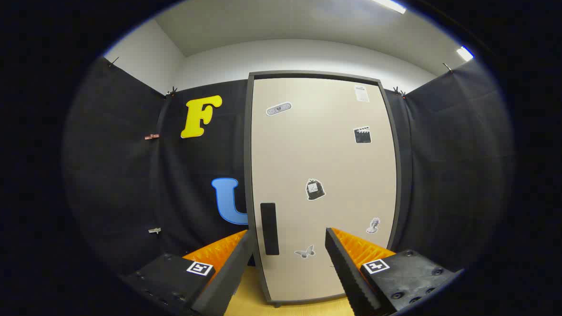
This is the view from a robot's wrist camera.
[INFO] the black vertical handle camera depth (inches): 12
